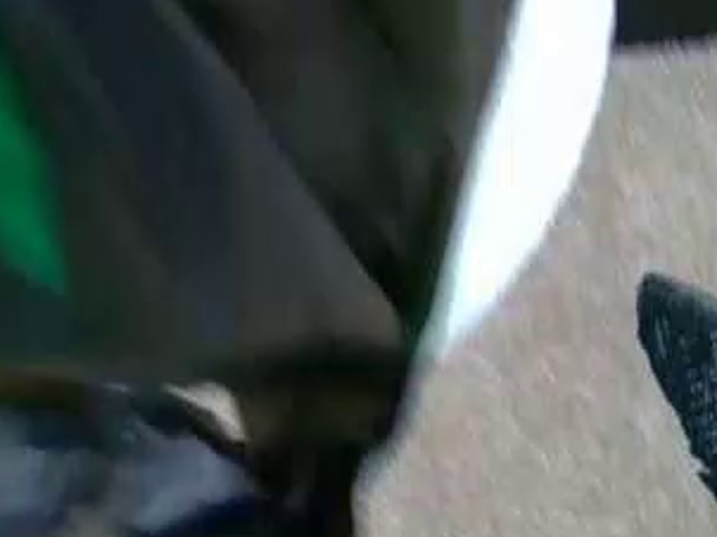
Query: Quick check: how far is the surface at [402, 509] from the surface at [658, 196]?
A: 20.0 centimeters B: 11.9 centimeters
Result: A: 20.0 centimeters
Query: For this image, is the camera closer to the surface at [402, 509] or not, when compared with the surface at [692, 10]?
A: Yes B: No
Result: A: Yes
Query: Please determine how far apart the surface at [692, 10] and the surface at [630, 200] are.
A: 1.2 centimeters B: 10.2 centimeters C: 5.0 centimeters D: 2.5 centimeters
Result: B: 10.2 centimeters
Query: Identify the one closer to the camera: the surface at [663, 153] or the surface at [542, 535].
A: the surface at [663, 153] B: the surface at [542, 535]
Result: B: the surface at [542, 535]
Query: Tell me how far into the scene the surface at [616, 531] sits, measured from the camera.
A: 37.1 centimeters B: 159.9 centimeters C: 17.9 centimeters D: 77.0 centimeters
Result: A: 37.1 centimeters
Query: Quick check: how far is the surface at [663, 153] from the surface at [616, 531]?
A: 28.1 centimeters B: 42.6 centimeters C: 64.8 centimeters D: 18.5 centimeters
Result: D: 18.5 centimeters
